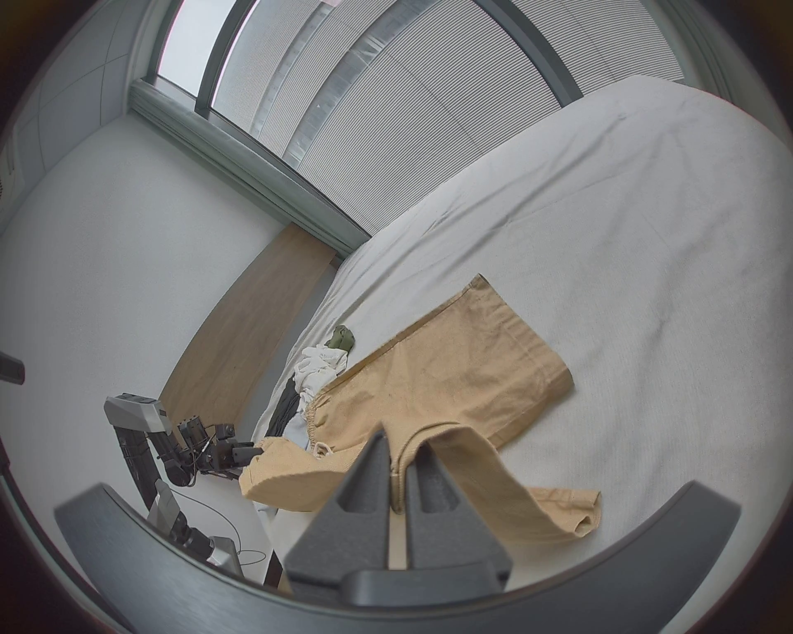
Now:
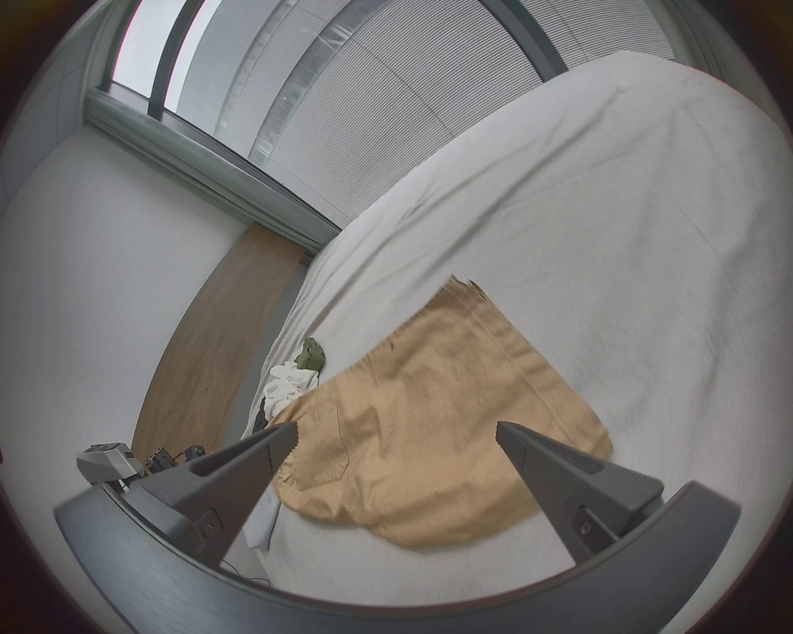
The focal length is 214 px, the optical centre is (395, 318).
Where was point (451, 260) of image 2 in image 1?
[466, 261]
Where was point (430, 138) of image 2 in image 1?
[457, 156]
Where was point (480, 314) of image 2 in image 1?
[487, 301]
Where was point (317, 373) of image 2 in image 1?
[347, 352]
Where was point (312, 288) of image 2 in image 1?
[341, 285]
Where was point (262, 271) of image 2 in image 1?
[296, 267]
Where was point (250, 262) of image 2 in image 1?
[285, 258]
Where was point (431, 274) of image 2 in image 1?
[450, 272]
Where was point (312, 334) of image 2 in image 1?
[343, 323]
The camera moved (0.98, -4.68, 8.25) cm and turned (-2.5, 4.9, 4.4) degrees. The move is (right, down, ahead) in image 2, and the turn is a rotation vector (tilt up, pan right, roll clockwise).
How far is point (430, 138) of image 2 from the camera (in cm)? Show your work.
Same point in image 1: (457, 156)
Lens distortion: too large to triangulate
Depth by eye ≈ 77.4 cm
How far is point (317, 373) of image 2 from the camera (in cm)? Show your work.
Same point in image 1: (347, 352)
Lens distortion: small
Corrected for the turn = (347, 352) rotated by (2.5, -4.9, -4.4) degrees = (330, 347)
Disparity in y = 347 - 373 = -26 px
Pixels from centre = 347 - 318 = 29 px
Depth = (focal length · move down - pixels from centre · move ahead) / disparity = (214 · (-4.68) - 29 · 8.25) / (-26) = (-1001.52 - 239.25) / (-26) = -1240.77 / (-26) = 47.7 cm
